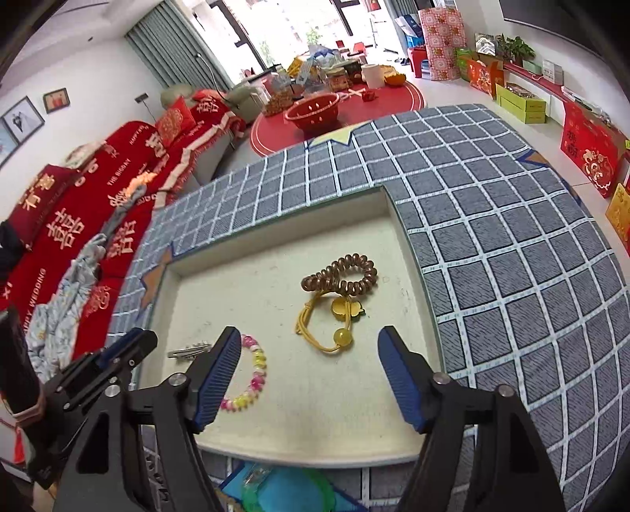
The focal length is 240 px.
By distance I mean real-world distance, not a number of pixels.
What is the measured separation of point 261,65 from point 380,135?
4536 mm

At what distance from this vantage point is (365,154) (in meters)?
0.295

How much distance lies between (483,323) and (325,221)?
168mm

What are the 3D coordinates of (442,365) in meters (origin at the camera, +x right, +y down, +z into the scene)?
(0.076, 0.055, 0.115)

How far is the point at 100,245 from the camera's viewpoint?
34.56 inches

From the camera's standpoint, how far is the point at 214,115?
5.352ft

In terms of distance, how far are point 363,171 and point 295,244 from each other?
0.129 m

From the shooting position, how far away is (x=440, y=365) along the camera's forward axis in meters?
0.117

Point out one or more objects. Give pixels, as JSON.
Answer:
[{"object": "brown spiral hair tie", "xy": [341, 276]}, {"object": "yellow cord hair tie", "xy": [335, 327]}]

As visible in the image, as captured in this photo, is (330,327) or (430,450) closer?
(430,450)

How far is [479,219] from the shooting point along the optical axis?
181 mm

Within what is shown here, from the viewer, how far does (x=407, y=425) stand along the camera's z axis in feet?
0.417

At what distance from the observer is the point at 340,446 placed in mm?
135

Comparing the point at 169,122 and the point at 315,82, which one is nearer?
the point at 315,82

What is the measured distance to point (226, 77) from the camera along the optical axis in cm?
226.8

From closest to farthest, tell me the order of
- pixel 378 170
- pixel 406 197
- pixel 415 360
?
pixel 415 360 → pixel 406 197 → pixel 378 170

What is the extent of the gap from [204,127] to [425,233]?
6.330 ft

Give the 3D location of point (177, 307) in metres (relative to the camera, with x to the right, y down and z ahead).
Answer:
(-0.171, 0.050, 0.282)
